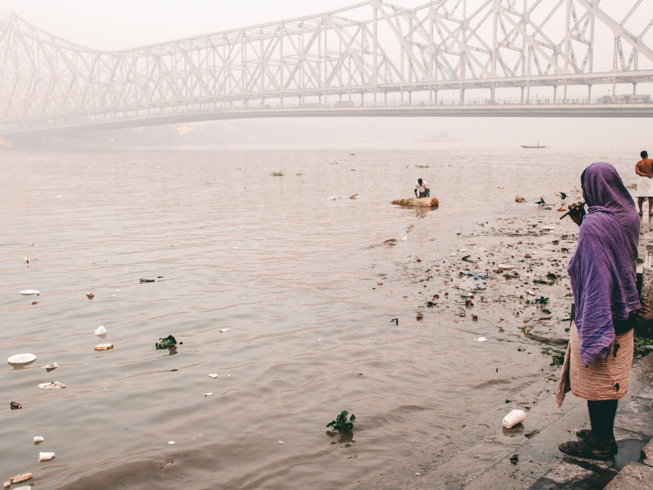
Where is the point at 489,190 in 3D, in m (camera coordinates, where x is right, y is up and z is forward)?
(6.33, 2.11, 21.78)

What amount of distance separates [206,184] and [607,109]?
140 ft

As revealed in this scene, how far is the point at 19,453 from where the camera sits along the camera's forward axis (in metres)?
3.49

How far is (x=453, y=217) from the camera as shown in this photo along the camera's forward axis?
14.4 m

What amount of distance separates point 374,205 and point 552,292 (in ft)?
32.3

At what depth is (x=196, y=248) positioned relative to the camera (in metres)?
10.3

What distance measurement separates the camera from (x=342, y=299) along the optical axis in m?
7.06

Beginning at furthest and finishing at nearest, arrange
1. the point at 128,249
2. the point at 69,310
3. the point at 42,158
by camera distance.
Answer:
1. the point at 42,158
2. the point at 128,249
3. the point at 69,310

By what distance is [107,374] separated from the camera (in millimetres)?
4723

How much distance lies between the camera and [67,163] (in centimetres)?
4808

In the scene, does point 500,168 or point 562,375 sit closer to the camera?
point 562,375

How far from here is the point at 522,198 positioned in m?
17.8

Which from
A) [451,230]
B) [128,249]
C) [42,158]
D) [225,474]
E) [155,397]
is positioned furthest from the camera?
[42,158]

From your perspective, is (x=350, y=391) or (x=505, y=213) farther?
(x=505, y=213)

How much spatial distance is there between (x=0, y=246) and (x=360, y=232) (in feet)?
24.0

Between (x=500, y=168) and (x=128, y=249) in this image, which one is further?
(x=500, y=168)

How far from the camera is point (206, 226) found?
42.9 feet

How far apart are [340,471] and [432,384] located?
149 centimetres

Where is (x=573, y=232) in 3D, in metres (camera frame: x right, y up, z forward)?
(5.05, 0.26, 11.58)

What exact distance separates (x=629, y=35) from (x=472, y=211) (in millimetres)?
57500

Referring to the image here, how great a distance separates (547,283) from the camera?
297 inches

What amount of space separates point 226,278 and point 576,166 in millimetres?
35805

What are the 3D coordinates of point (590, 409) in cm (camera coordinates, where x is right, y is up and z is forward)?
(148, -92, 318)
